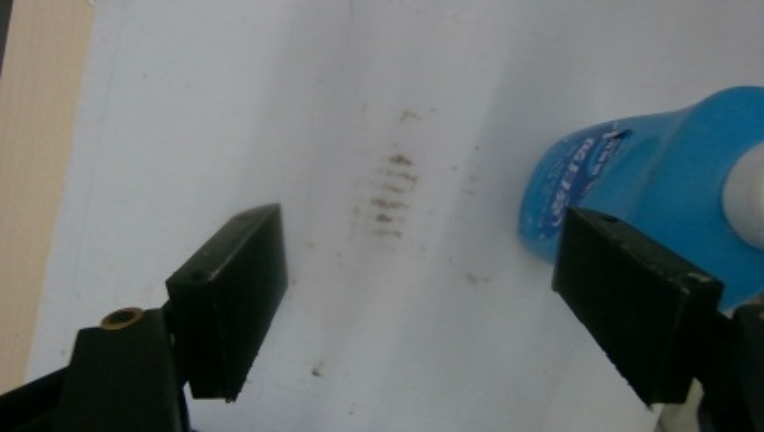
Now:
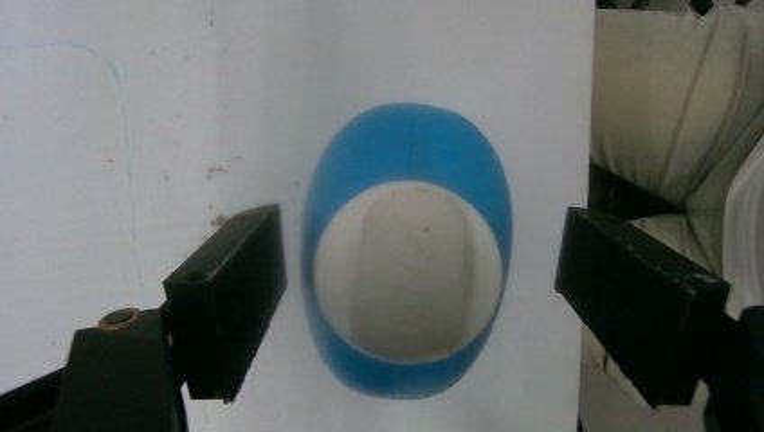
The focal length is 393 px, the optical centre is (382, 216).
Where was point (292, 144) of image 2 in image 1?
[484, 113]
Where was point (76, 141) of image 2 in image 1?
[297, 55]
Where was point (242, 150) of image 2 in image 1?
[439, 105]
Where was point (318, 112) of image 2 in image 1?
[516, 92]
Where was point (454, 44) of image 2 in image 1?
[655, 69]
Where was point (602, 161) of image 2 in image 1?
hidden
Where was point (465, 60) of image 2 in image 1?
[660, 85]
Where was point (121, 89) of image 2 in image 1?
[352, 22]
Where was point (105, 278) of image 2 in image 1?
[279, 179]
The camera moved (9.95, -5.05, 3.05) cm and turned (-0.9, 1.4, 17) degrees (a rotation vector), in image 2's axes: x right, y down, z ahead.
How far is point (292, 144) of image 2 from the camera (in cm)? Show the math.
Same point in image 1: (484, 113)
Lens distortion: small
With the camera's turn undone = (484, 113) rotated by (0.9, -1.4, -17) degrees = (439, 83)
Shift in x = 439 - 292 = 147 px
Pixels from centre = 439 - 382 = 57 px
Depth = (focal length × move right - pixels from centre × move ahead) / shift = (393 × 9.95 - 57 × 3.05) / 147 = (3910.35 - 173.85) / 147 = 3736.5 / 147 = 25.4 cm
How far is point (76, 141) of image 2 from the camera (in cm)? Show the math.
Same point in image 1: (297, 55)
Lens distortion: small
With the camera's turn undone = (297, 55) rotated by (0.9, -1.4, -17) degrees = (242, 80)
Shift in x = 242 - 76 = 166 px
Pixels from centre = 242 - 382 = -140 px
Depth = (focal length × move right - pixels from centre × move ahead) / shift = (393 × 9.95 - (-140) × 3.05) / 166 = (3910.35 - (-427)) / 166 = 4337.35 / 166 = 26.1 cm
